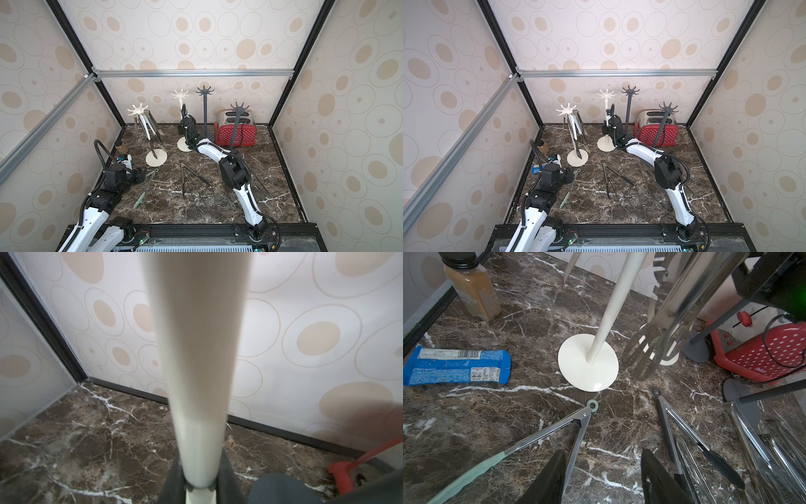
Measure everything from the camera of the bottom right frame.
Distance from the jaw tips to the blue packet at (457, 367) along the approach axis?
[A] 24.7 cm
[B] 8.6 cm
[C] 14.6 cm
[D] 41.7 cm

C

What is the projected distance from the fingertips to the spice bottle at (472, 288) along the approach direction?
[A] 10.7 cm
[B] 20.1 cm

B

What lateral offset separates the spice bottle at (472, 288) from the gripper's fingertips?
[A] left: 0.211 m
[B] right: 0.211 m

A

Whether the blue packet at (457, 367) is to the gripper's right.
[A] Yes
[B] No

B

